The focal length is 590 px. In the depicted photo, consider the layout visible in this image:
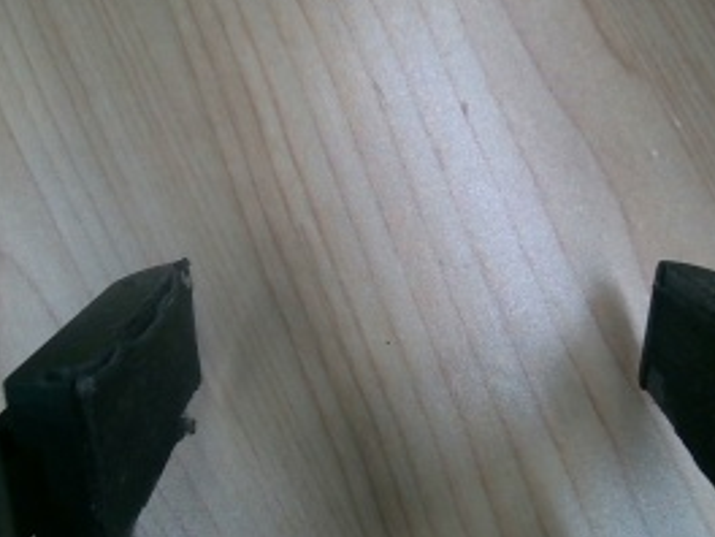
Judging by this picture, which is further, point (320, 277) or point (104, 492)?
point (320, 277)

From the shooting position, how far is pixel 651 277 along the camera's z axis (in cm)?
10.9

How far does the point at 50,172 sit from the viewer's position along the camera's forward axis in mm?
116

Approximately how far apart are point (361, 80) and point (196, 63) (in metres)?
0.03

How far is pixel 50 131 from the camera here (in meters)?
0.12

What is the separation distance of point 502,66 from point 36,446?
101 mm

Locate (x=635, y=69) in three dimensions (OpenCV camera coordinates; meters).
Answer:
(0.055, -0.040, 0.115)

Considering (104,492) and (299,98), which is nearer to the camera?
(104,492)

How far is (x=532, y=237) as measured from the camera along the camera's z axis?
0.11 meters

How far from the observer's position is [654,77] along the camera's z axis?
11.5 centimetres

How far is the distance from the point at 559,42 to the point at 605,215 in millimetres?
37

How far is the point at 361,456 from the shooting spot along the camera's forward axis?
0.11 meters

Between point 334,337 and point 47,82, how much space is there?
0.08 metres

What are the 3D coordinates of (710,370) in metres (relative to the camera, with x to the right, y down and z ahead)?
(0.046, 0.013, 0.074)

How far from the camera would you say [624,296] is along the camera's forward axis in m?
0.11

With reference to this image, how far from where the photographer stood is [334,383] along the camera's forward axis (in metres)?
0.11

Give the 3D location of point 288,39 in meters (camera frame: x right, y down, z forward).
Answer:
(-0.014, -0.046, 0.119)

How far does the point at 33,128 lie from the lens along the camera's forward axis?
118mm

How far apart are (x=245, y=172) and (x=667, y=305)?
0.253ft

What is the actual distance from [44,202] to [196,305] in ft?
0.12
